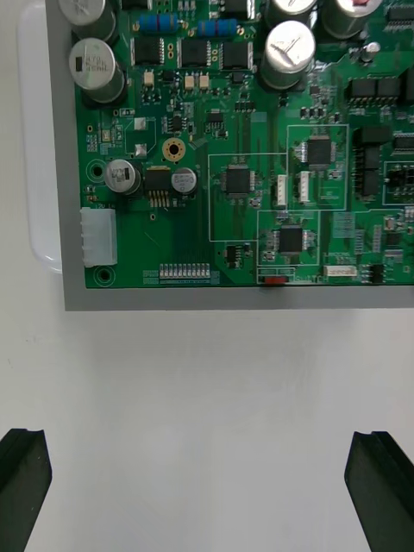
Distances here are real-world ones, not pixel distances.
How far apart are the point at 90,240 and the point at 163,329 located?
0.161 meters

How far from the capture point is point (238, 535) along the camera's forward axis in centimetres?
29.6

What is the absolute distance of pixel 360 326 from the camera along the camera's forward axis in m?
0.285

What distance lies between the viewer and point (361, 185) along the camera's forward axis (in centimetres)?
13.9

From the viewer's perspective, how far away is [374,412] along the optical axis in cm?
28.7

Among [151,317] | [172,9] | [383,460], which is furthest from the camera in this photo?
[151,317]

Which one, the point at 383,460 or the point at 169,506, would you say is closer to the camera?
the point at 383,460

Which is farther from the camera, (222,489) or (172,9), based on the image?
(222,489)

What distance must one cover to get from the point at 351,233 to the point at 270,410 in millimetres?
203

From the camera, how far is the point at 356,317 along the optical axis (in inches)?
11.18

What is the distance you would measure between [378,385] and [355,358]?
3.0 cm

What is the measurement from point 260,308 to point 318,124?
0.081 m

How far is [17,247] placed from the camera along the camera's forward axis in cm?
28.2

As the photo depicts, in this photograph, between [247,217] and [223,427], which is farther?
[223,427]

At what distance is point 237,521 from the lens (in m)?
0.295

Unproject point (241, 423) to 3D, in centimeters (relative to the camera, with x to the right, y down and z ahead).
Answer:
(3.4, 12.9, 29.5)

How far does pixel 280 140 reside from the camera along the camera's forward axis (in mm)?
140

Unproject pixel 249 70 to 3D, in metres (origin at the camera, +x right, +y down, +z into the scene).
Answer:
(0.019, -0.083, 0.136)

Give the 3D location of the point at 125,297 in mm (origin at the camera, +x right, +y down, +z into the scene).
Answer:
(-34, 9, 152)

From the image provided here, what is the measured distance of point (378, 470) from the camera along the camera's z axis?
0.081 m

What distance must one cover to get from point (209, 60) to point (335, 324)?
226 mm

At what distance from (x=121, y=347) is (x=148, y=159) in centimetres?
19.3

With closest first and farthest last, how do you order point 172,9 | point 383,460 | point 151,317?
point 383,460 < point 172,9 < point 151,317
